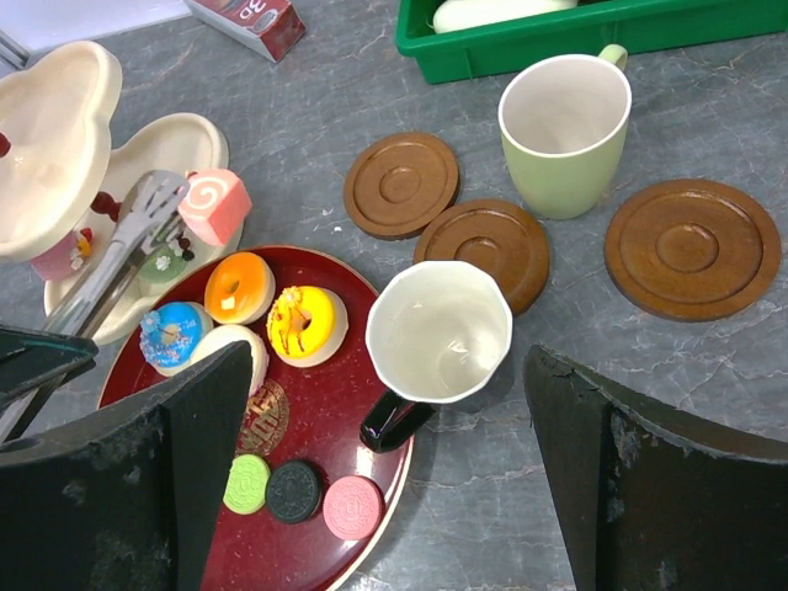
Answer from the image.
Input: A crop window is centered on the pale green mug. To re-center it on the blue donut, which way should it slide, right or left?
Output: left
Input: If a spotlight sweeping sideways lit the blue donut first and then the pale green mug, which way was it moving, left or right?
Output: right
